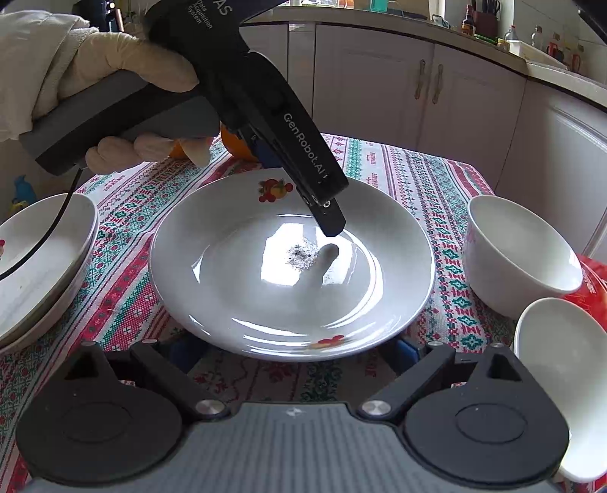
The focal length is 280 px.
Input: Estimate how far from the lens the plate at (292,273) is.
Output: ~17.3 cm
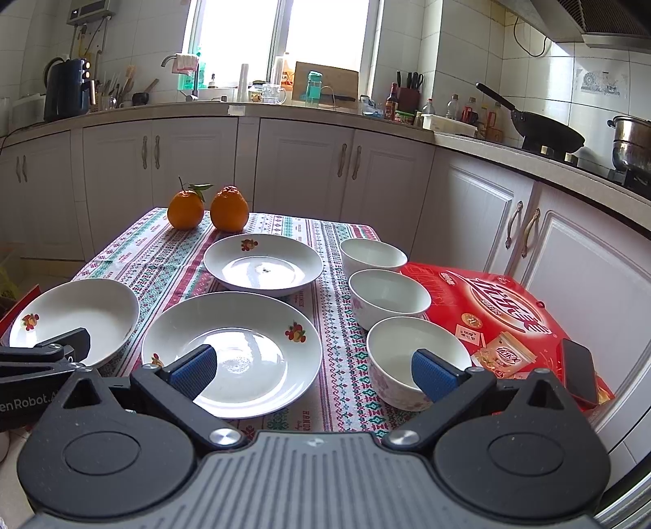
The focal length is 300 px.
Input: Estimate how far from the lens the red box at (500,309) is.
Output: ~49.8 cm
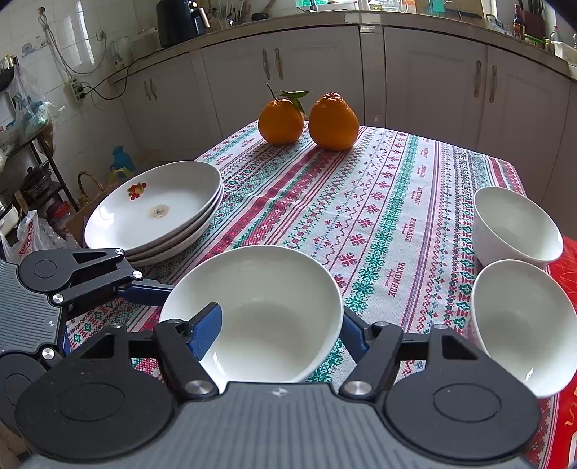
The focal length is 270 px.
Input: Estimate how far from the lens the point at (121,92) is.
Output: ~135.8 cm
